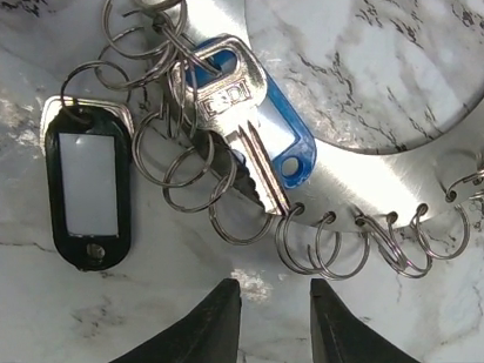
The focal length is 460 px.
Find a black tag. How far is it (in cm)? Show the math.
Location: (89, 185)
Opposite edges: (87, 101), (87, 270)
Size in the image = 270 - 101 = 169 px
True size ≈ 5.0 cm
Distance from the camera = focal length × true size / size in the image = 460 × 5.0 / 169 = 13.6 cm
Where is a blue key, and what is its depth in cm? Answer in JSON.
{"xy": [264, 121], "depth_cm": 13.2}
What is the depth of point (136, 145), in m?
0.132
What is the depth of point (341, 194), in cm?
15.1
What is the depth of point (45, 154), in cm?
12.6
